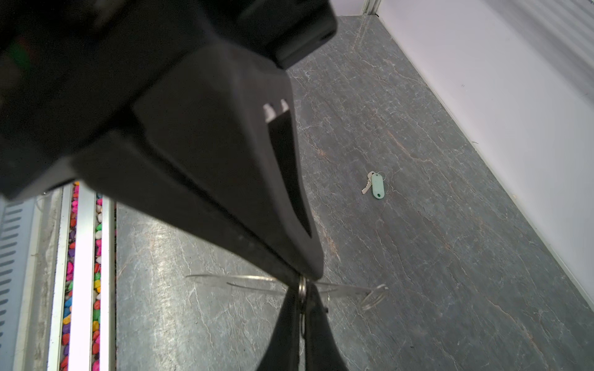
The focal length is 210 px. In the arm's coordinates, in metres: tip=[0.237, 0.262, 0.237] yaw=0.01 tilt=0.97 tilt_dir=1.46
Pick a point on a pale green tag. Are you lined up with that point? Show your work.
Pale green tag: pixel (377, 187)
Going straight down, the gripper lands at: (272, 299)
Gap right in the picture ≈ 0.185 m
Gap up in the picture ≈ 0.176 m
Picture right, in the arm's axes = (cos(yaw), sin(yaw)) = (cos(0.01), sin(0.01)) = (1.000, 0.010)
Picture up, in the arm's axes = (-sin(yaw), cos(yaw)) = (-0.010, 1.000)
Move = gap right * picture right + gap up * picture up = 0.185 * (1.000, 0.010) + 0.176 * (-0.010, 1.000) = (0.183, 0.178) m
Target = tip + move = (0.237, 0.262) + (0.183, 0.178) = (0.420, 0.440) m
Length of the move = sqrt(0.183^2 + 0.178^2) = 0.255 m
Lined up (within 0.02 m)? 0.255 >= 0.02, so no
